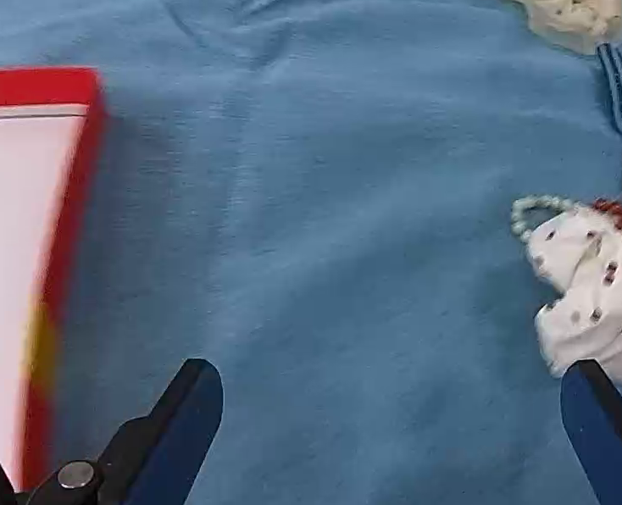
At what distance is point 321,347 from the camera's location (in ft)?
0.612

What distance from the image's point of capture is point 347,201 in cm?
21.8

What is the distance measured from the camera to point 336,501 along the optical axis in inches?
6.24

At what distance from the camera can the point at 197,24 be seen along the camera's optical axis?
0.270 metres

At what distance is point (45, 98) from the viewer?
219mm

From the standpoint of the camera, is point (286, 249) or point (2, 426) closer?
point (2, 426)

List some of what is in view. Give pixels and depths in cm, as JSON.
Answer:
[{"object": "white scrunchie", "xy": [601, 304], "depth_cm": 15.4}]

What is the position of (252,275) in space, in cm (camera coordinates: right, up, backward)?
(-2.2, -0.9, -19.8)

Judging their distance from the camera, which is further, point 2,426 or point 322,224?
point 322,224

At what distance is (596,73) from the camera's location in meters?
0.288

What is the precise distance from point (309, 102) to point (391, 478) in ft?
0.564

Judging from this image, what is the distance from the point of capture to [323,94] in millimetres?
247

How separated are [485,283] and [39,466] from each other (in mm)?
182

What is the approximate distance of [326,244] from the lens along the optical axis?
0.680 ft

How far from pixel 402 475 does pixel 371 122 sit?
0.158 metres

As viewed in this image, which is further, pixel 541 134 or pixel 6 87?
pixel 541 134

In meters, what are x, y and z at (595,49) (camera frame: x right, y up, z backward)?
(0.190, 0.139, -0.296)

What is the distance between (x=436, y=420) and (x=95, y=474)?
13.0 cm
